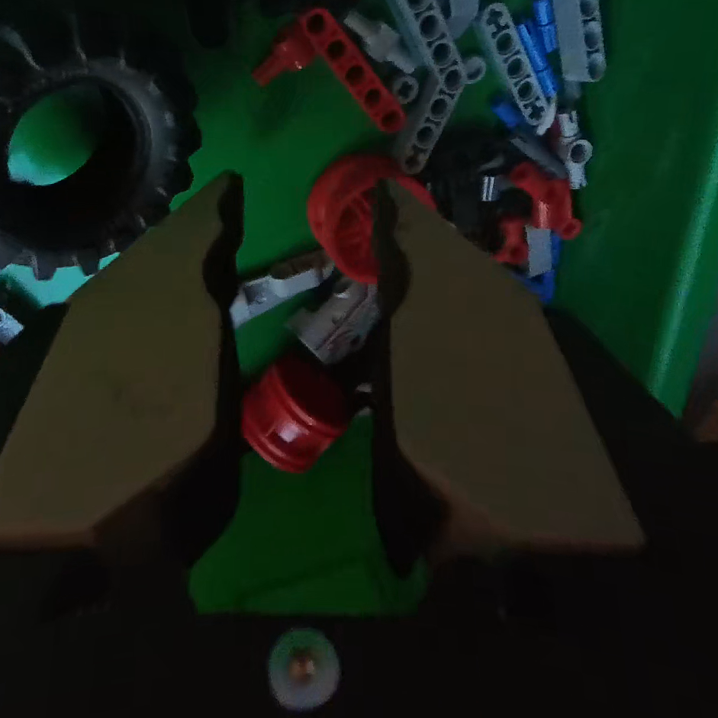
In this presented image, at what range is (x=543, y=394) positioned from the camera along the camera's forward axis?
0.08 m

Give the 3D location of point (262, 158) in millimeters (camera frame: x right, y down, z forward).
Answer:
(-25, -53, 152)

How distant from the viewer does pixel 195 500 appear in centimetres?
7.3

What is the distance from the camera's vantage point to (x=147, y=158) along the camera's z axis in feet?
0.39

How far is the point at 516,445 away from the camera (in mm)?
78

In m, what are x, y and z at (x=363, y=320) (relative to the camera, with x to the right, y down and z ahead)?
(0.001, -0.014, 0.188)

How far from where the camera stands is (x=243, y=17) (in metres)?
0.13

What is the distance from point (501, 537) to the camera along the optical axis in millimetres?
69

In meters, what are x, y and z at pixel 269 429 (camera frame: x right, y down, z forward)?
(-0.027, 0.018, 0.188)

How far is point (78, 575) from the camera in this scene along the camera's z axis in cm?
6.5

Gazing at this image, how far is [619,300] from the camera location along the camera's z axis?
0.19 meters

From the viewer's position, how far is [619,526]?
7.1 cm
